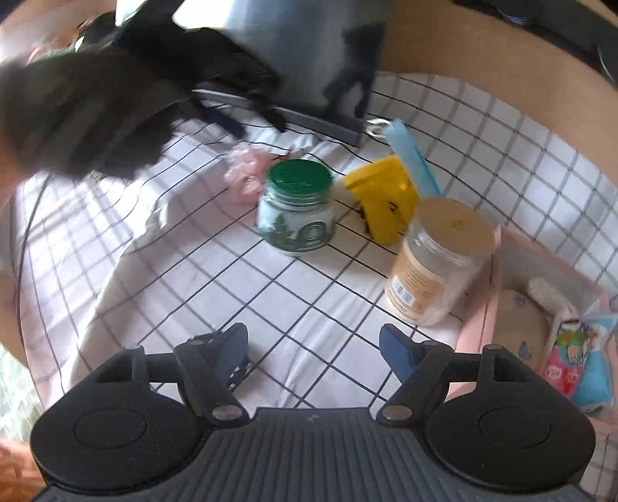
- What's the camera's distance to the green-lidded jar? I need it in m. Round it. If something is missing from the image, reply absent.
- About 0.27 metres
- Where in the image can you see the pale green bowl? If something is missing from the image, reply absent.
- absent
- Find the tan-lidded jar. Give the pixel, then the depth in m. If something is missing from the image, reply absent.
- (437,263), 0.21 metres
